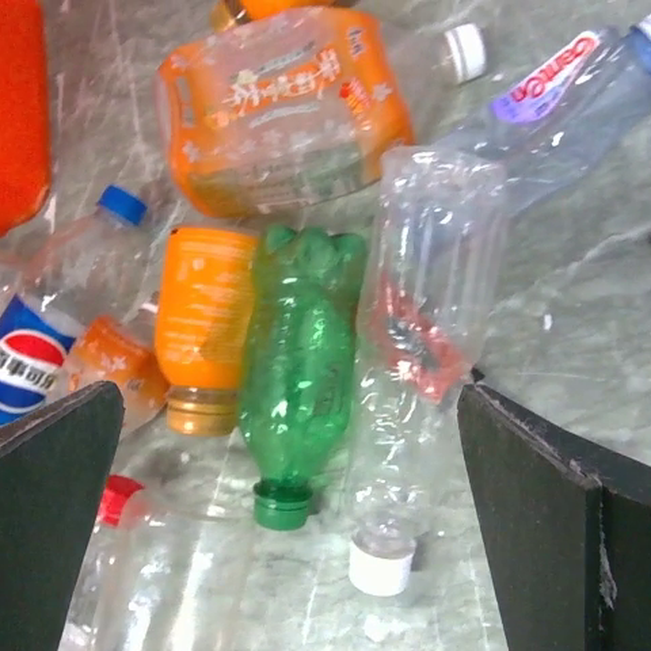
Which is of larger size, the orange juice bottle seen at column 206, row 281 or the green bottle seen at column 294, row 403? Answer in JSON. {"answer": "green bottle"}
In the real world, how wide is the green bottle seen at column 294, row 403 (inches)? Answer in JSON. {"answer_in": 2.3}
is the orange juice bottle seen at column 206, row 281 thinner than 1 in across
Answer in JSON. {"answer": false}
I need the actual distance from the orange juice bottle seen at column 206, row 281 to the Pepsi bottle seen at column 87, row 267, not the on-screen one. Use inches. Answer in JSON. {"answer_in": 4.3}
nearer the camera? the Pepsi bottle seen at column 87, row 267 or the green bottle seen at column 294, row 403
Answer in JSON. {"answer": "green bottle"}
